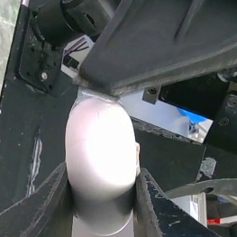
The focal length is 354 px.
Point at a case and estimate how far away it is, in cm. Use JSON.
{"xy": [99, 148], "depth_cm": 11.0}
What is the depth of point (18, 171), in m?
0.439
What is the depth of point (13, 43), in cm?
47.8
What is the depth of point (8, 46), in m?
0.472
